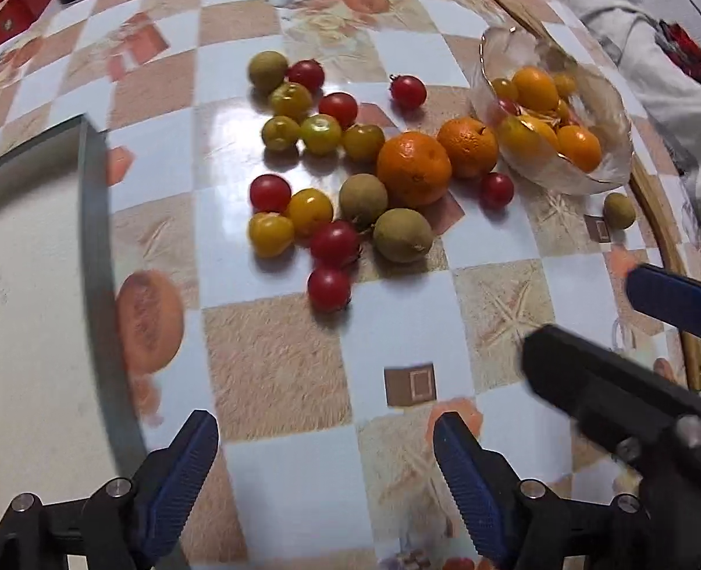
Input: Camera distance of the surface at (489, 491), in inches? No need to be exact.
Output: 3
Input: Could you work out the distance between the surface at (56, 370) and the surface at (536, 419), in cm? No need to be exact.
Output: 26
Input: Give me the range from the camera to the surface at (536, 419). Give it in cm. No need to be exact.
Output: 16
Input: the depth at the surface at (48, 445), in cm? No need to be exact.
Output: 13
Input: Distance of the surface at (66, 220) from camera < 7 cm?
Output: No
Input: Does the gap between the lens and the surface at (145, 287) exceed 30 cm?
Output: No
